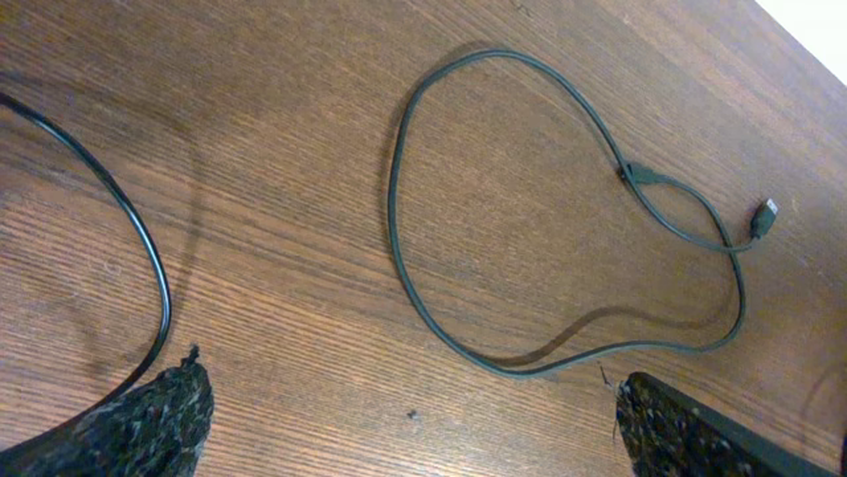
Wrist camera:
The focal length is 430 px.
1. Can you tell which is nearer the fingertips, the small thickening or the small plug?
the small thickening
